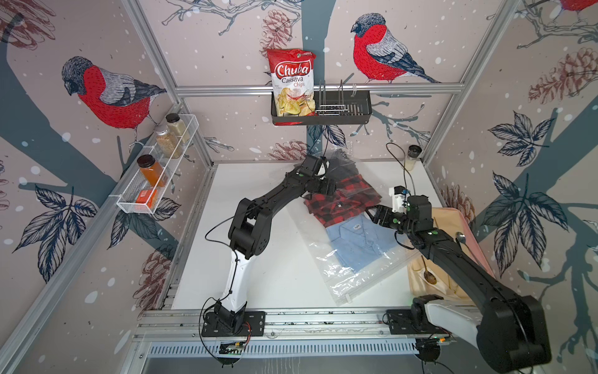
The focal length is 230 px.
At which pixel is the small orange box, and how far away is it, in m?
(144, 197), 0.684 m
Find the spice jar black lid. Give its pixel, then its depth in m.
(172, 117), 0.817 m
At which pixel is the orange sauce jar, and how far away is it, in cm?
(150, 168), 67.2 cm
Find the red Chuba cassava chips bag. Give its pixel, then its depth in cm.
(292, 71), 83.1 cm
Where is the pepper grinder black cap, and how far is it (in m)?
(414, 151), 1.116 m
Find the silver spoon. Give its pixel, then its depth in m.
(461, 237), 0.931 m
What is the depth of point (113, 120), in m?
0.679
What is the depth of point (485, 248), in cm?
87.6
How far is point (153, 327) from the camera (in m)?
0.757
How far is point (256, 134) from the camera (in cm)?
115.9
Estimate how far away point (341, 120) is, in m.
0.928
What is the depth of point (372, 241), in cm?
91.2
